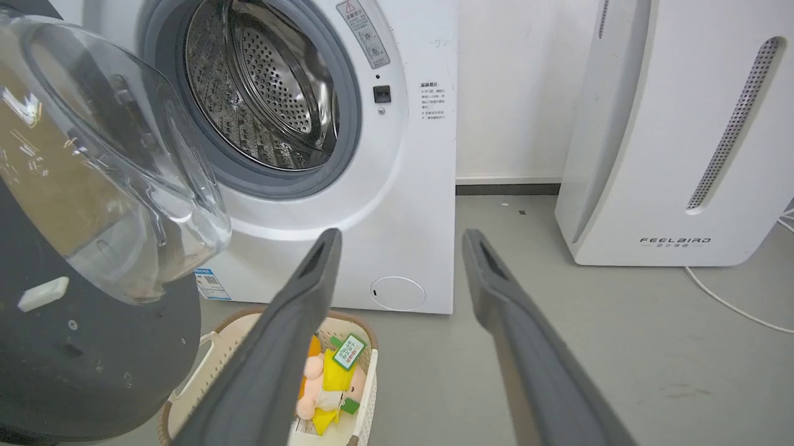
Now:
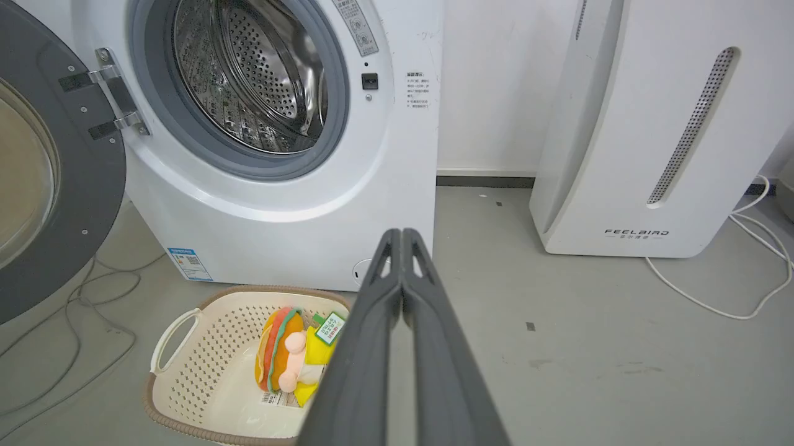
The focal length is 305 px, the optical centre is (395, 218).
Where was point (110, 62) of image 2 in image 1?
[124, 86]
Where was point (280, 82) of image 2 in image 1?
[294, 97]
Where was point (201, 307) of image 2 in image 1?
[217, 330]
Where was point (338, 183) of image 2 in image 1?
[353, 199]
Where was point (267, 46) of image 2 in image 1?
[280, 63]
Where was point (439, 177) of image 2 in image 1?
[458, 187]
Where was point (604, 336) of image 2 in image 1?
[645, 356]
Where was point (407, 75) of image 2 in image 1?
[421, 86]
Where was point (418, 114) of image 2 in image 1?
[434, 125]
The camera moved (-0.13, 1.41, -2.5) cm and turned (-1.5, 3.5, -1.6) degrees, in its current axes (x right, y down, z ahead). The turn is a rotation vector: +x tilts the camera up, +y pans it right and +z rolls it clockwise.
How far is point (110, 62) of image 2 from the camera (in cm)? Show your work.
In image 1: (124, 86)
Lens distortion: too large to triangulate
Estimated depth ~ 45.1 cm
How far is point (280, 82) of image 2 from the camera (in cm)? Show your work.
In image 1: (294, 97)
Lens distortion: small
Corrected for the turn = (294, 97) rotated by (1.5, -3.5, 1.6) degrees = (275, 82)
Shift in x = 275 - 280 = -5 px, too small to triangulate
Estimated depth ~ 81.4 cm
